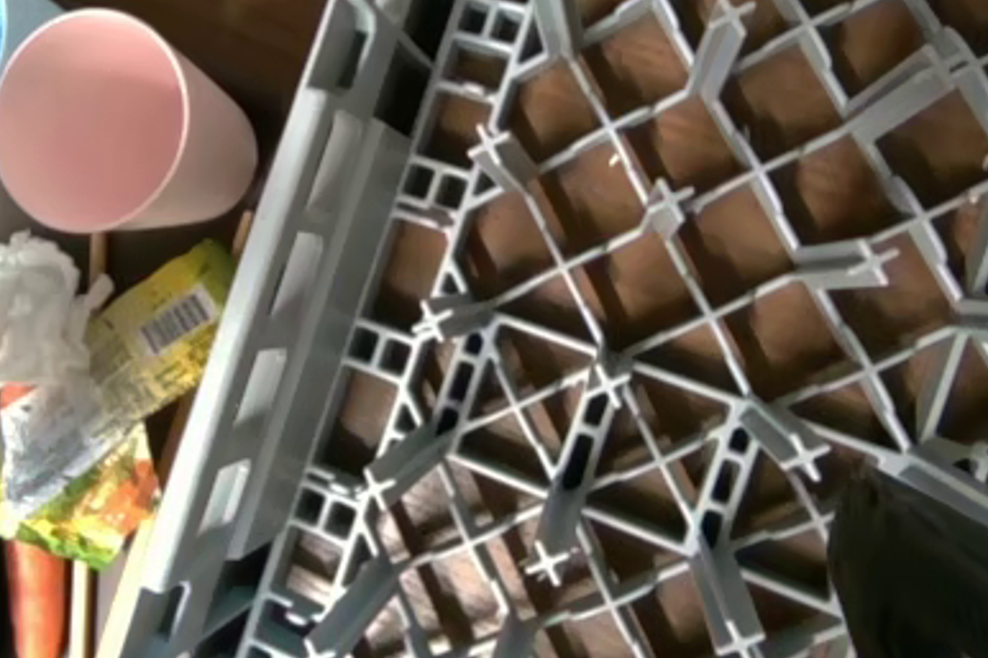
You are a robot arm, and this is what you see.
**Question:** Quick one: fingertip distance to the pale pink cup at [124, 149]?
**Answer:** 26.3cm

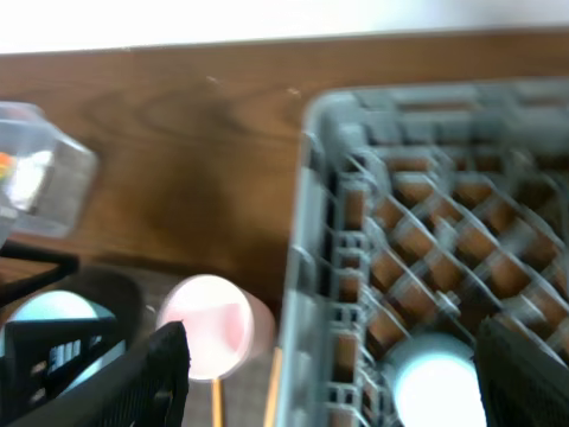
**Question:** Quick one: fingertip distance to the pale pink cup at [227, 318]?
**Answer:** 26.0cm

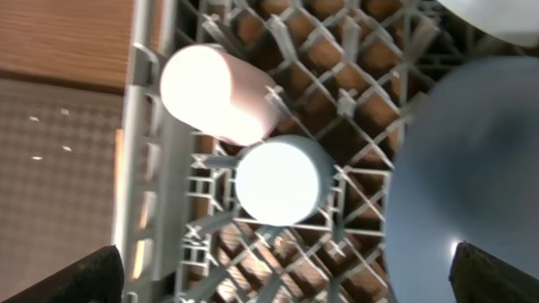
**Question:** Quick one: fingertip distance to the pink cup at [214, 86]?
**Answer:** 16.2cm

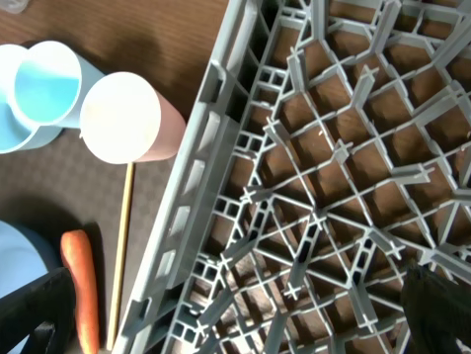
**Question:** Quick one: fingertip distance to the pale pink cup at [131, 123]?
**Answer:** 24.9cm

